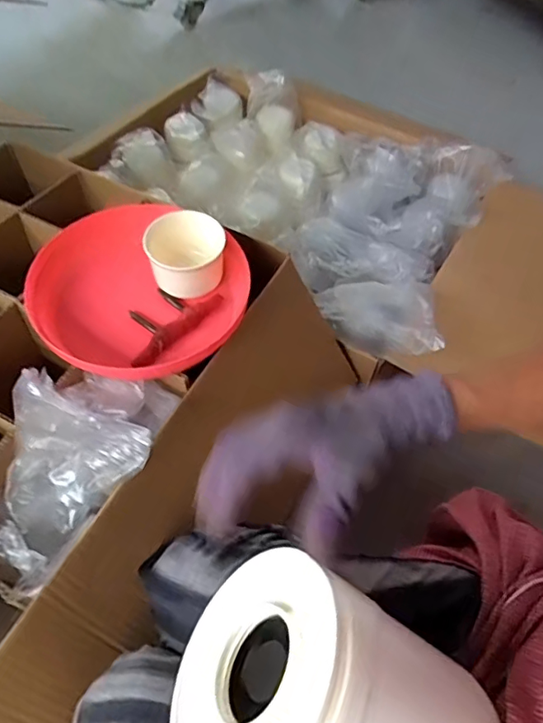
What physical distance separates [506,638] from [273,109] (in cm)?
106.7

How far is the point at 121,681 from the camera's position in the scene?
360 mm

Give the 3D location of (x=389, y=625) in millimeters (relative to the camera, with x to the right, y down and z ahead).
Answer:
(74, 165, 336)

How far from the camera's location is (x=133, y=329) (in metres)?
0.577

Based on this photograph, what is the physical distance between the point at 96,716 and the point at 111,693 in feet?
0.047

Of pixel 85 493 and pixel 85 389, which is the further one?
pixel 85 389

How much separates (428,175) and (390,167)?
0.077 meters

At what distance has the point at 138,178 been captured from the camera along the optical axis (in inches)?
40.07

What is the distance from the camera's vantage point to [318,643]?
0.910 feet

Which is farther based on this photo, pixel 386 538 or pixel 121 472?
pixel 386 538

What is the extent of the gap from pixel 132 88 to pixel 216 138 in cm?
101.1

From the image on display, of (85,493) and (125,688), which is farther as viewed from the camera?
(85,493)

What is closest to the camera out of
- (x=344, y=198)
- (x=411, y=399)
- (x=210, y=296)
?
(x=411, y=399)

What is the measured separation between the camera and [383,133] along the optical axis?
3.563 feet

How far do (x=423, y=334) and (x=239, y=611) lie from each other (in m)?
0.455

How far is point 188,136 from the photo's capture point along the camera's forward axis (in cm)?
107.7

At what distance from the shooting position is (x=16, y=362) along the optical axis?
57.4 centimetres

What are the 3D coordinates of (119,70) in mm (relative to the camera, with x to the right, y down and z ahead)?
(-523, -1006, 1810)

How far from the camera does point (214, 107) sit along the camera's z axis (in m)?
1.150

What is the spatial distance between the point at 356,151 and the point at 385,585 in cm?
85.9

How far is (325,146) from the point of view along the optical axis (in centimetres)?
106.2

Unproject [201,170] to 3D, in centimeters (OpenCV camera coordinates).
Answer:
(-14.0, -38.4, 105.3)

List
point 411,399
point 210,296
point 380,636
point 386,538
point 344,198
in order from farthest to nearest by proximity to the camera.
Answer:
point 344,198 → point 386,538 → point 210,296 → point 411,399 → point 380,636
